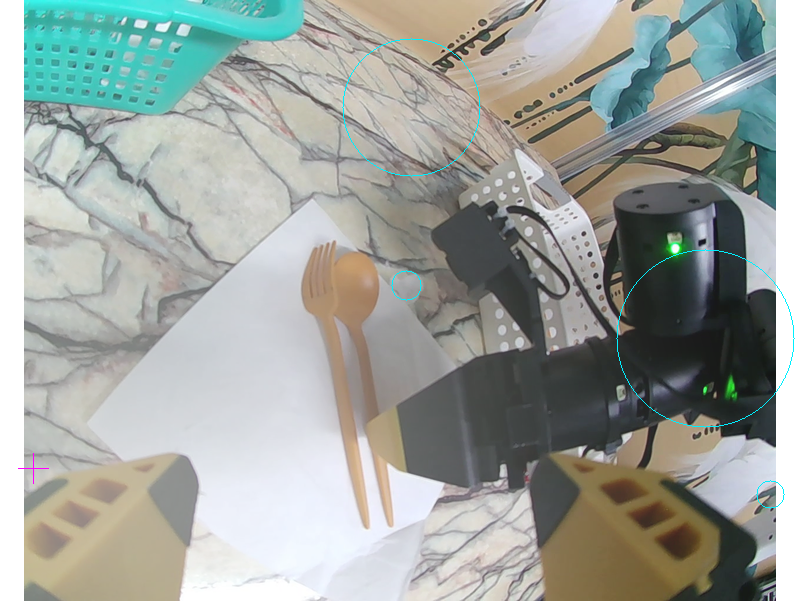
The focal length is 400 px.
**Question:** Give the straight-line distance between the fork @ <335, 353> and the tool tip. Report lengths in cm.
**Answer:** 13.3 cm

